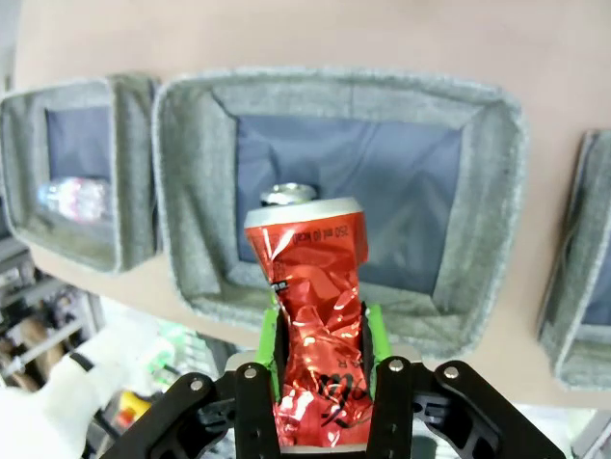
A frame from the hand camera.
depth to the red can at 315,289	0.14 m
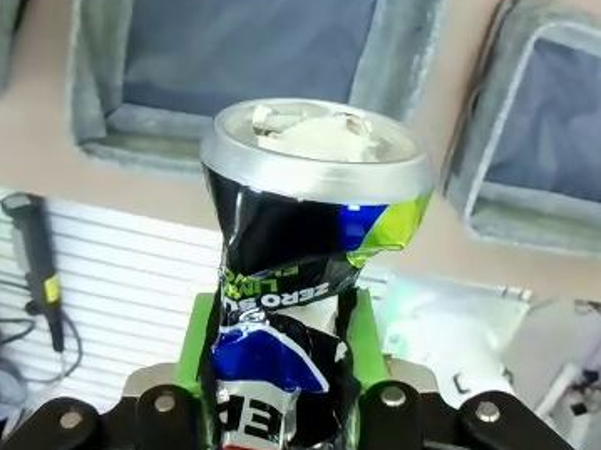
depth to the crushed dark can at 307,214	0.12 m
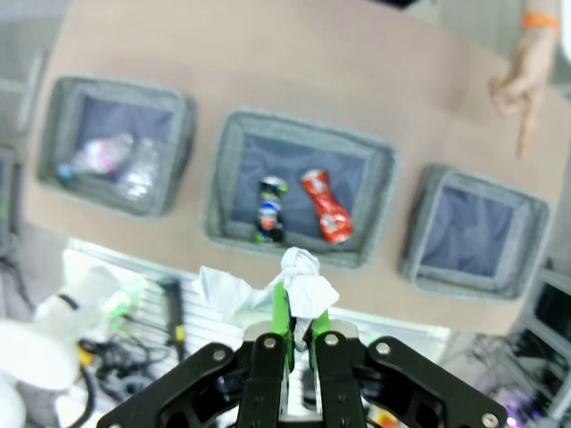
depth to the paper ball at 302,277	0.14 m
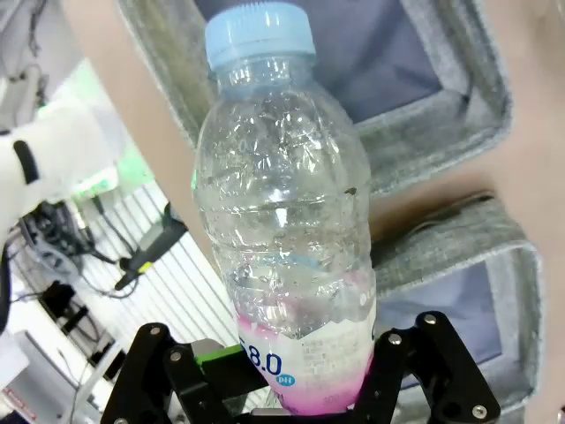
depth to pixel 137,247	0.53 m
